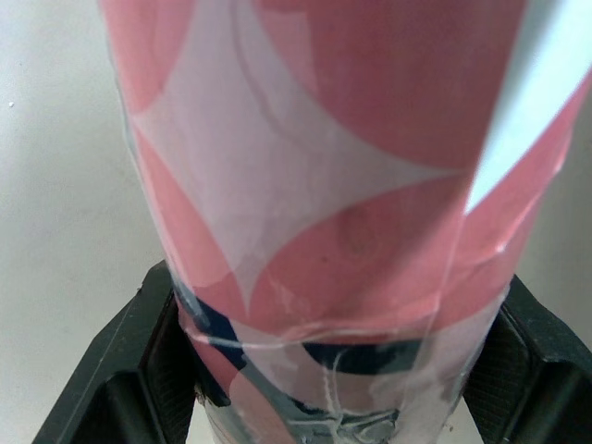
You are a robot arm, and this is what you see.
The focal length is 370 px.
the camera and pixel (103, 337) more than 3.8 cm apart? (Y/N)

Y

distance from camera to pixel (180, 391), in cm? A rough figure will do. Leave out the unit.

7

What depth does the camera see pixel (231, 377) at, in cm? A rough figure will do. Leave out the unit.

6

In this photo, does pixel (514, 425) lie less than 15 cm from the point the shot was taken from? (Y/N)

Y

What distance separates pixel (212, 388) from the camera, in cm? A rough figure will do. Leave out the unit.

7

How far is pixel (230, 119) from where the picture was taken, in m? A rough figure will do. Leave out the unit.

0.05

